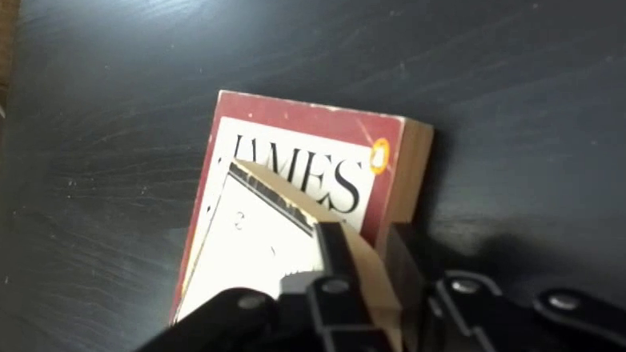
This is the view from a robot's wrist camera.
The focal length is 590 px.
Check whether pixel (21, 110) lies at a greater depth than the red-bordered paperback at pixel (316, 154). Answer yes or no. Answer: yes
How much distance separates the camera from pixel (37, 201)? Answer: ~42.5 cm
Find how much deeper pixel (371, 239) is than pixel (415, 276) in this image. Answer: ~5.8 cm
